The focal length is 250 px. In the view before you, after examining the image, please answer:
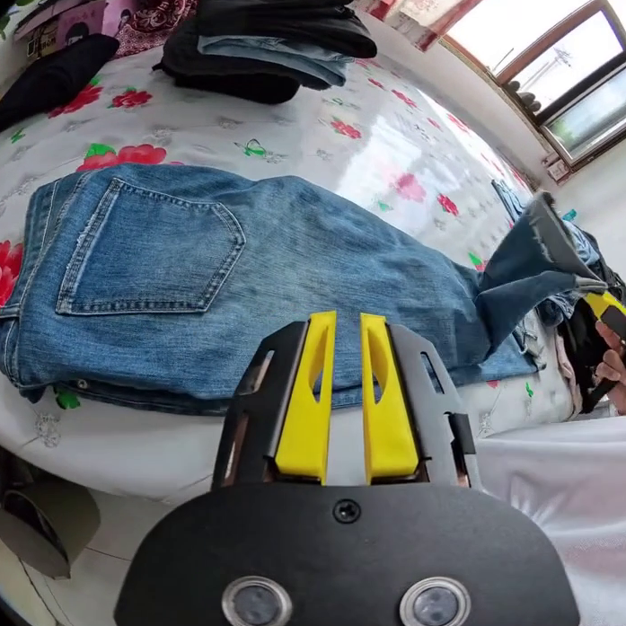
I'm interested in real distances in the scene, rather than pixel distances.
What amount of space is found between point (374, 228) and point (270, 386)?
323 mm

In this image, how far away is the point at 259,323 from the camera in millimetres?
255

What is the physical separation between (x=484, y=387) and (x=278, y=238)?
41.3cm

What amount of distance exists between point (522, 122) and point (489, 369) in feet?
7.183

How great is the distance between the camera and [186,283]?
0.207 m

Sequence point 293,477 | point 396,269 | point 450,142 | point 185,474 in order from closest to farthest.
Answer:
point 293,477 → point 185,474 → point 396,269 → point 450,142

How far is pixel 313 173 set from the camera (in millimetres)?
397

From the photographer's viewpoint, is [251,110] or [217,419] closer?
[217,419]

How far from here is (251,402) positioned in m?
0.080

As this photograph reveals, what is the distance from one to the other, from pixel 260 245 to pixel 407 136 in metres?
0.718

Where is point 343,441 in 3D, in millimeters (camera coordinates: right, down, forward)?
(29, 136, 247)

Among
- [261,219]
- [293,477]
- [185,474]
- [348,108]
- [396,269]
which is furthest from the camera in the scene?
[348,108]

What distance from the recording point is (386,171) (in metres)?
0.498

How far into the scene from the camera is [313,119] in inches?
18.65

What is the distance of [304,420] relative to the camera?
2.89 inches

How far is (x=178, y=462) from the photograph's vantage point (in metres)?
0.187

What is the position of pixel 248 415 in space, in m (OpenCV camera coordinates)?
(-0.021, 0.032, 0.076)

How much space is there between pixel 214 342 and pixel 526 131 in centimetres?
250.8

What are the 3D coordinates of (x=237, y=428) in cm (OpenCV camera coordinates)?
(-2.4, 3.5, 7.2)

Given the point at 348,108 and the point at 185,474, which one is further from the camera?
the point at 348,108

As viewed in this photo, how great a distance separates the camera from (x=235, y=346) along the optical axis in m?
0.232

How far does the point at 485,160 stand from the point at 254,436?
1.594m

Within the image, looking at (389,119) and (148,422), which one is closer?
(148,422)
